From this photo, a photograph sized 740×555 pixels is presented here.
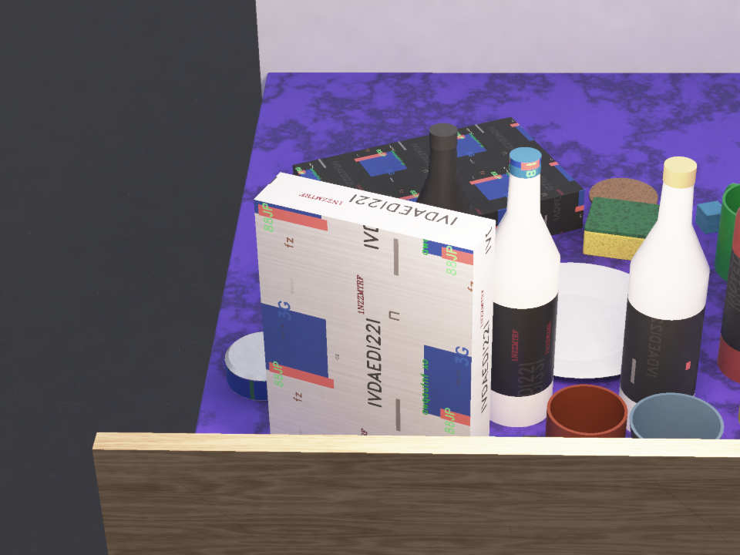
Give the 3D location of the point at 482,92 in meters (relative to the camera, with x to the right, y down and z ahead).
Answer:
(0.157, -0.259, 2.253)

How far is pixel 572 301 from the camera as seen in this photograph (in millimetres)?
1828

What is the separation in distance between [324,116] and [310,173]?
0.834 feet

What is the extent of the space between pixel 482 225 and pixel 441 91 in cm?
88.3

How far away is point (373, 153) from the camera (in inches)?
79.15

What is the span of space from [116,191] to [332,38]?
3.862 feet

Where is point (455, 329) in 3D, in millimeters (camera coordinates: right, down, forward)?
(76, 46, 1428)

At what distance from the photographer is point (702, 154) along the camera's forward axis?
2101 mm

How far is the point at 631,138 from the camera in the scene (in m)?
2.140

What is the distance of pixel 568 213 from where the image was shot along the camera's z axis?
1.939 m

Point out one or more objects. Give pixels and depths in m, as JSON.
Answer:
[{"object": "bottle", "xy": [523, 301], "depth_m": 1.562}, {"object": "mug", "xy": [726, 229], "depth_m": 1.832}]

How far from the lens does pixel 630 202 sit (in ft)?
6.340

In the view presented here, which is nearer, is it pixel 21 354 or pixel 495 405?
pixel 495 405

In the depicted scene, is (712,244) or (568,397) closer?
(568,397)

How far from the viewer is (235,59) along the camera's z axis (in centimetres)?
383.7

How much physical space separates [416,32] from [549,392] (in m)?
0.786

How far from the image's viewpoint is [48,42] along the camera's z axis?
3.932 metres

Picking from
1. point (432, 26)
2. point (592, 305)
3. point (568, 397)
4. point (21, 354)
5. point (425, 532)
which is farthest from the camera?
point (21, 354)
